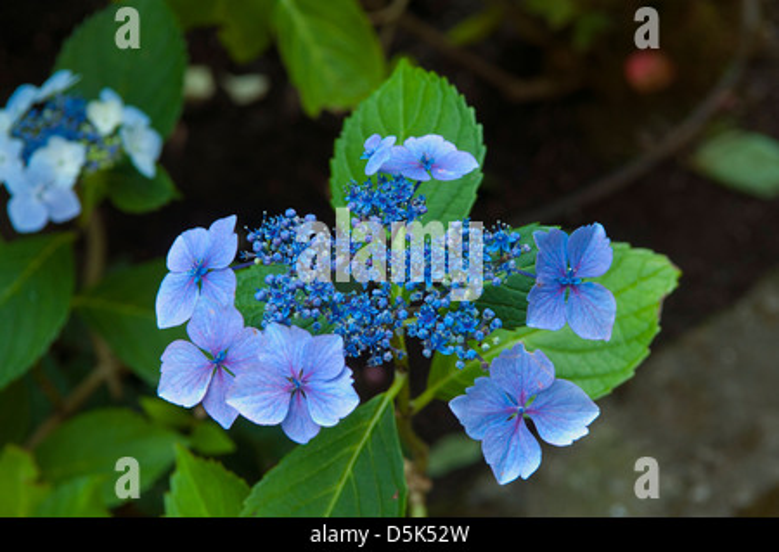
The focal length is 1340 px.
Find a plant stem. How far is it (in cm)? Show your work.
Location: (411, 436)
Edges: (397, 334), (421, 516)
Apparent span = √((421 − 397)² + (516 − 334)²) = 184 px
True span ≈ 6.2 cm
Depth = focal length × true span / apparent span = 1340 × 6.2 / 184 = 45.2 cm
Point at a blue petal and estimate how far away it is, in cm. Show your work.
Location: (563, 412)
Edges: (535, 428), (591, 400)
Apparent span = √((591 − 535)² + (428 − 400)²) = 63 px
True span ≈ 1.6 cm
Depth = focal length × true span / apparent span = 1340 × 1.6 / 63 = 34.0 cm
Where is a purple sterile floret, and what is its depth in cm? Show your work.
Location: (520, 404)
Edges: (468, 433), (580, 390)
Apparent span = √((580 − 468)² + (433 − 390)²) = 120 px
True span ≈ 3.2 cm
Depth = focal length × true span / apparent span = 1340 × 3.2 / 120 = 35.7 cm
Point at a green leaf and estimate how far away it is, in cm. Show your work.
Location: (577, 352)
Edges: (440, 398), (675, 286)
Apparent span = √((675 − 440)² + (398 − 286)²) = 260 px
True span ≈ 8.2 cm
Depth = focal length × true span / apparent span = 1340 × 8.2 / 260 = 42.3 cm
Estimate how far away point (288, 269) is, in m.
0.354
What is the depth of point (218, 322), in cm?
35.2
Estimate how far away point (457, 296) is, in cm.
35.2
